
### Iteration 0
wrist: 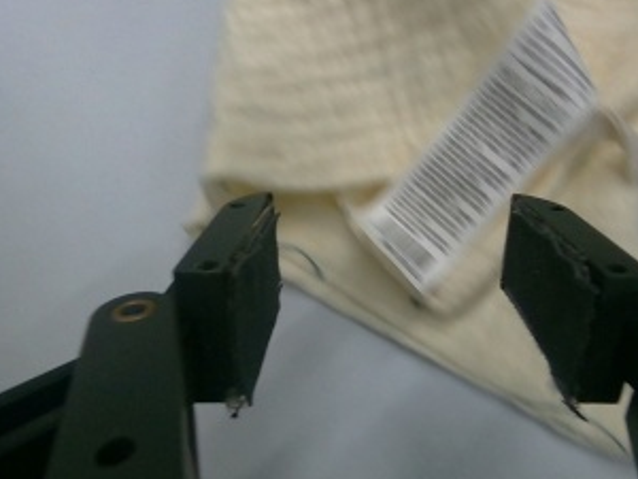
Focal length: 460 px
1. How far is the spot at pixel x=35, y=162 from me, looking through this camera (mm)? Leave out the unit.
174

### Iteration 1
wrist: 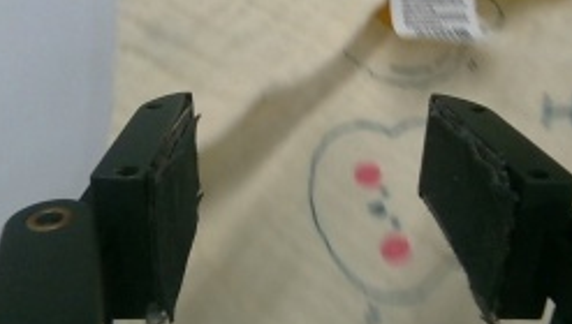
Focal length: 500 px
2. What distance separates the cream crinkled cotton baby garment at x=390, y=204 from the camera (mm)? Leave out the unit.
151
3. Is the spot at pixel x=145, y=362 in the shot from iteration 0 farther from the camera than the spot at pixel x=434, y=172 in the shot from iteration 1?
No.
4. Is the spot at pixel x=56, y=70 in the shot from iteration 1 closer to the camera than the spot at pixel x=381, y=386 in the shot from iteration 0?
No.
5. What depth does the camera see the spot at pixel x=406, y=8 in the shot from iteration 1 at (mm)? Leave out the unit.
169
